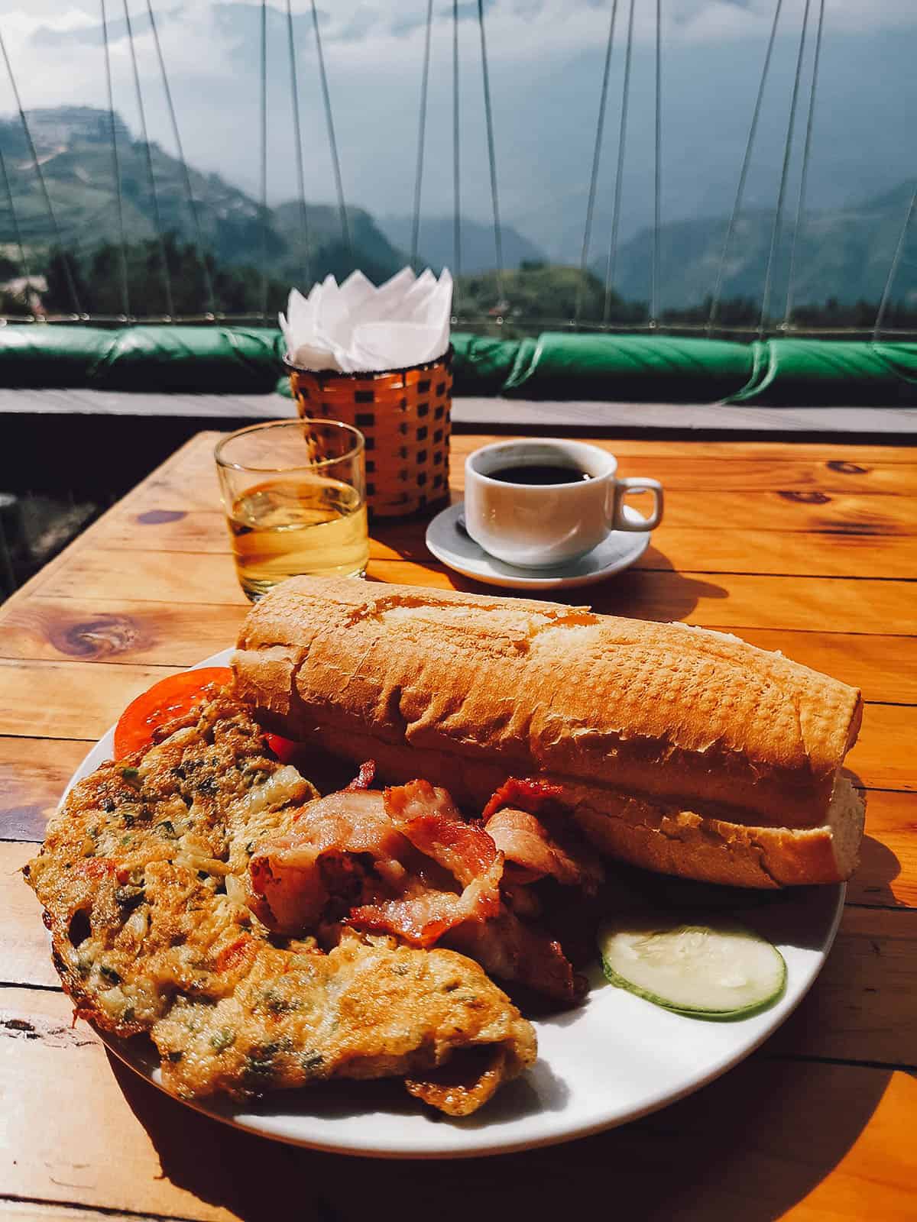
Compute the real length of the espresso cup. Use inches.

4.1

How wide should I open the fingers to get around the omelette in inches?

4.0

Measure the width of the crusty bread roll from the image. Use inches.

3.0

Before I go further, how long is the cucumber slice near <692, 964> in inches?

2.3

